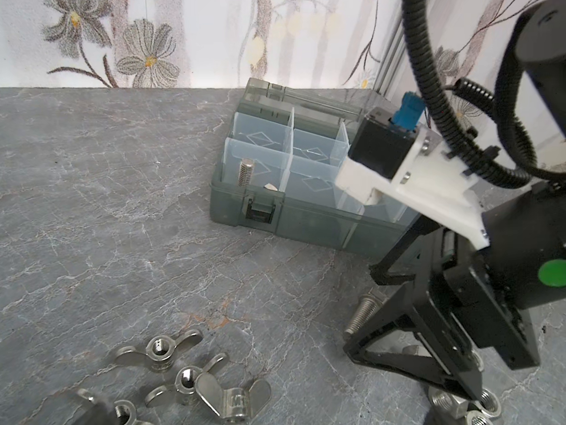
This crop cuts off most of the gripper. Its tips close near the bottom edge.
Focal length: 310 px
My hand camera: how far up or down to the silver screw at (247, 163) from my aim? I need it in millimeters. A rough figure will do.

10 up

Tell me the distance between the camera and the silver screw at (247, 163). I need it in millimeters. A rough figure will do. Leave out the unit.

322

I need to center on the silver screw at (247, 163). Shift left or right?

left

